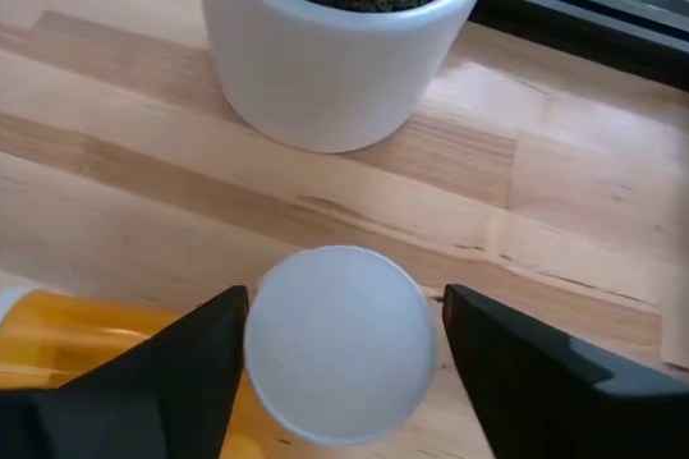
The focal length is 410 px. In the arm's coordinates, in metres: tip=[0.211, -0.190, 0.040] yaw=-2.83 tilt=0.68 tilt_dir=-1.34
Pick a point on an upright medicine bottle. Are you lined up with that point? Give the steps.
Upright medicine bottle: at (340, 345)
Going straight down, the gripper lands at: (353, 299)
Error right in the picture: about -0.005 m
Error up in the picture: about -0.013 m
Picture right, in the arm's axes = (cos(yaw), sin(yaw)) = (cos(-2.83), sin(-2.83)) = (-0.952, -0.307)
Picture up, in the arm's axes = (-sin(yaw), cos(yaw)) = (0.307, -0.952)
Move = error right * picture right + error up * picture up = -0.005 * (-0.952, -0.307) + (-0.013) * (0.307, -0.952) = (0.001, 0.014) m
New position = tip + move = (0.211, -0.190) + (0.001, 0.014) = (0.212, -0.176) m
Length of the move = sqrt(0.001^2 + 0.014^2) = 0.014 m
Lined up (within 0.02 m)? 0.014 < 0.02, so yes
